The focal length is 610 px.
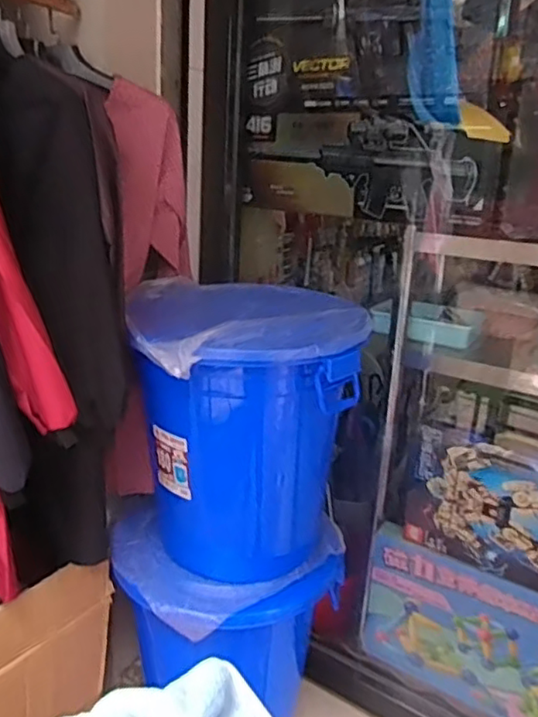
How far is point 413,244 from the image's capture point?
1428 mm

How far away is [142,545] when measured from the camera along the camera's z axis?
4.692 ft

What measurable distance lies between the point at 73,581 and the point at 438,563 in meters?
0.869

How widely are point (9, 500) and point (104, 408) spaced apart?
0.225 metres

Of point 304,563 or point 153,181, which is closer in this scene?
point 153,181

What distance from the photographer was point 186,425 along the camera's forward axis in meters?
1.263

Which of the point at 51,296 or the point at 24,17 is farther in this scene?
the point at 24,17

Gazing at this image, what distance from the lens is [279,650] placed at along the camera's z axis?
1.514m

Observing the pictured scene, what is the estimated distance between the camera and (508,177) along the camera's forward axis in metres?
1.229

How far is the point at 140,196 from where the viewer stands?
1272 mm

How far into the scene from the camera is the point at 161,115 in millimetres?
1227

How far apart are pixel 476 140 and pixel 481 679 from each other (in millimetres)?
1287

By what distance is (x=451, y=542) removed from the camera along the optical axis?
5.062 ft

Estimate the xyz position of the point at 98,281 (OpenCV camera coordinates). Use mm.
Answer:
(-300, -135, 1057)

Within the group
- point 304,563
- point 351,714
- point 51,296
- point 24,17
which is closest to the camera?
point 51,296

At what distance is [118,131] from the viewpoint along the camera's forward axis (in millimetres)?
1189

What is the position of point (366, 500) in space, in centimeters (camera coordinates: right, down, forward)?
(30.5, 44.3, 199.0)

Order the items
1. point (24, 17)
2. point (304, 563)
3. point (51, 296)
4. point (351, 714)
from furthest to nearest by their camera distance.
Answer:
point (351, 714)
point (304, 563)
point (24, 17)
point (51, 296)

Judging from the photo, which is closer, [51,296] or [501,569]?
[51,296]

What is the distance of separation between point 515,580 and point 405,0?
1308 millimetres

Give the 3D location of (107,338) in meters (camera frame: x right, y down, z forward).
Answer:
(-0.290, -0.037, 1.082)

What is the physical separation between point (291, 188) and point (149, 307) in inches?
20.27

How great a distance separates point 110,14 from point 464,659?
1727 mm
